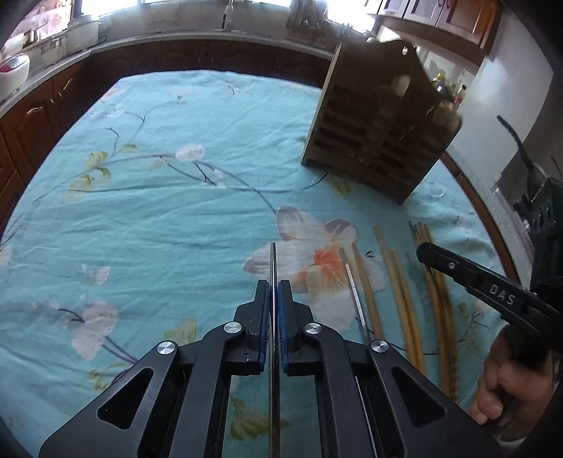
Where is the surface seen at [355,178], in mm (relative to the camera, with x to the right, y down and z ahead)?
(97, -61, 231)

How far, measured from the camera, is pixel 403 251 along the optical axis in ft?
0.627

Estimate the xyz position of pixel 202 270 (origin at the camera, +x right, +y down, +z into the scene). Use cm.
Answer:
(-4.5, 2.5, 13.7)

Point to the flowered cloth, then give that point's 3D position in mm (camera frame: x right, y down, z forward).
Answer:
(158, 211), at (-88, -16, 154)

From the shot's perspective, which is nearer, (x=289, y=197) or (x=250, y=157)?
(x=289, y=197)

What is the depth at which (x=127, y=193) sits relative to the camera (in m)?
0.156

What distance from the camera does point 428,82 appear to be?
0.518 feet

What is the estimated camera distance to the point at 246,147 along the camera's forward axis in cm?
22.5

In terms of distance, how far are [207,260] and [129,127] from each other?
0.215m

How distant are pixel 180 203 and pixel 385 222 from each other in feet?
0.655

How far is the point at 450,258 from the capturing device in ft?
0.456

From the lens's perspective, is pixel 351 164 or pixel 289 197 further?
pixel 351 164

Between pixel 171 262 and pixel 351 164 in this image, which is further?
pixel 351 164

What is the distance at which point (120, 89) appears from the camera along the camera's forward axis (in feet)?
0.911

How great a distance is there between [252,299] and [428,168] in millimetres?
230

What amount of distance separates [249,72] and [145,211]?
1.128m

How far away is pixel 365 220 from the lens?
0.202 m

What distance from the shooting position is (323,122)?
188 mm
